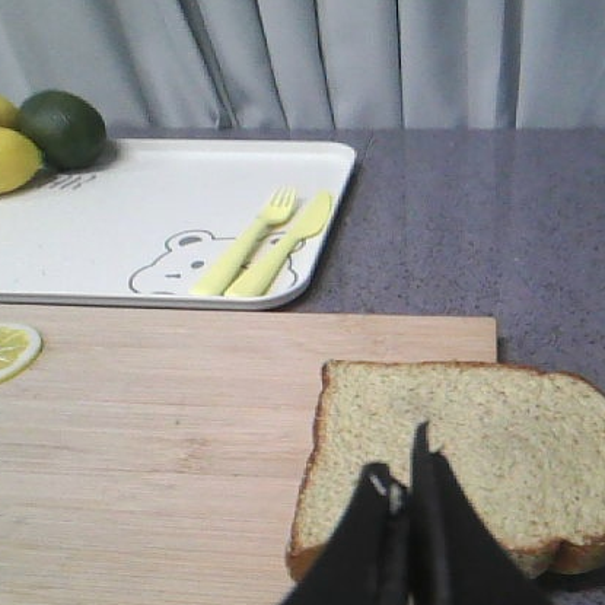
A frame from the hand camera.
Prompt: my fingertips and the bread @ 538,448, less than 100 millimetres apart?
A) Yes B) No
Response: B

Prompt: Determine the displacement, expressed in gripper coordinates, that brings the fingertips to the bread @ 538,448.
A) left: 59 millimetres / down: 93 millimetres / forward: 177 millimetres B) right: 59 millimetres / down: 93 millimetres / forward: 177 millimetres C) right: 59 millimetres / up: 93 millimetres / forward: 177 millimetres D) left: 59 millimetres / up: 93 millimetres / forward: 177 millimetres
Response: B

